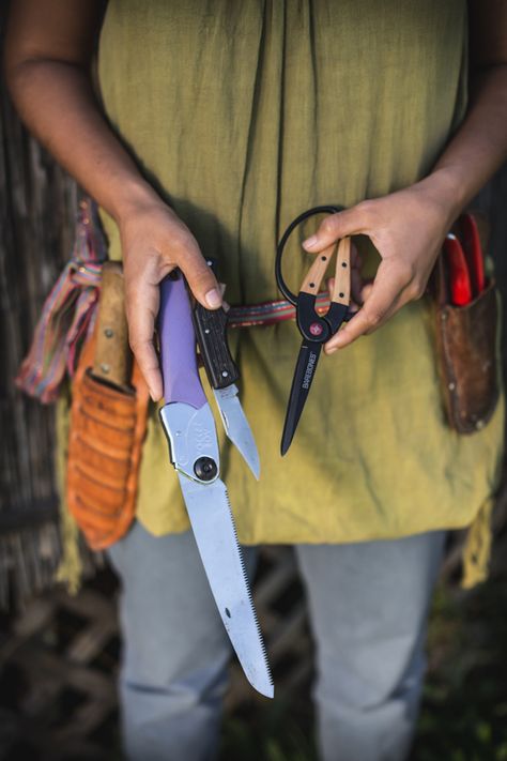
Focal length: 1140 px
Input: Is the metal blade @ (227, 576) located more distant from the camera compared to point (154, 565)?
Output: No
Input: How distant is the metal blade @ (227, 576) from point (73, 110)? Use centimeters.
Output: Measured in 3D, the distance from point (73, 110) to the metal blade @ (227, 576) is 43.7 centimeters.
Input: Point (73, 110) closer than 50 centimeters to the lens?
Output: No
